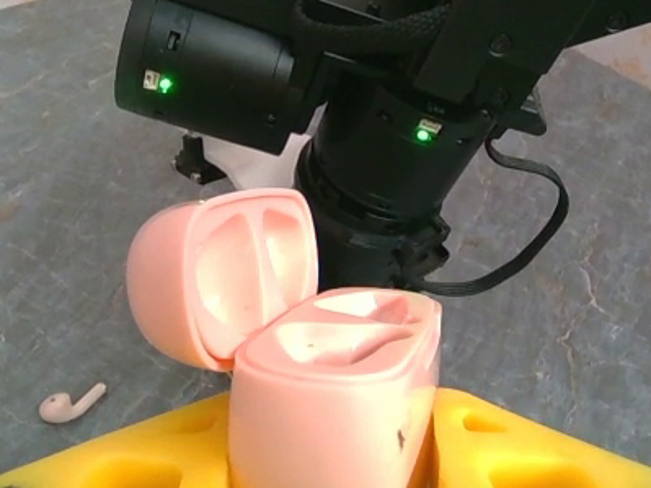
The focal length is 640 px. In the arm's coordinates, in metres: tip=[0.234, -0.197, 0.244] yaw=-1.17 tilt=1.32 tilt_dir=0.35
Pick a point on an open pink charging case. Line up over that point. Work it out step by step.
Open pink charging case: pixel (330, 421)
Going straight down, the gripper lands at: (338, 423)
Offset right in the picture ≈ -0.005 m
Offset up in the picture ≈ -0.015 m
Picture right, in the arm's axes = (cos(yaw), sin(yaw)) = (cos(-1.17), sin(-1.17)) = (0.390, -0.921)
Picture up, in the arm's axes = (-sin(yaw), cos(yaw)) = (0.921, 0.390)
Move = offset right · picture right + offset up · picture up = -0.005 · (0.390, -0.921) + (-0.015) · (0.921, 0.390) = (-0.016, -0.001) m
Target = tip + move = (0.234, -0.197) + (-0.016, -0.001) = (0.218, -0.198) m
Distance to move = √((-0.016)² + (-0.001)²) = 0.016 m
Lined up before the move (within 0.02 m)? 0.016 < 0.02, so yes
